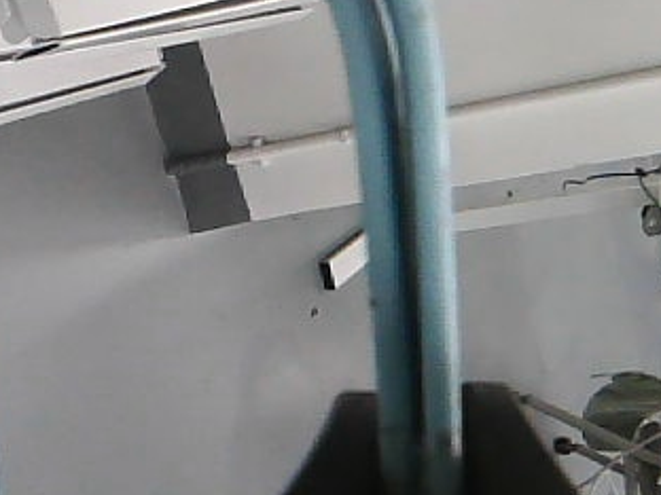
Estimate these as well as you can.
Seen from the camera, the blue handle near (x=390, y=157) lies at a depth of 0.09 meters.
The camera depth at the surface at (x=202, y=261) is 1.67 meters.
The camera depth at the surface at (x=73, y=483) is 1.39 meters.
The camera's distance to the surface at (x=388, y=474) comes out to 0.09 meters.
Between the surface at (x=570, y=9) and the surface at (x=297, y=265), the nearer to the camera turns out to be the surface at (x=570, y=9).
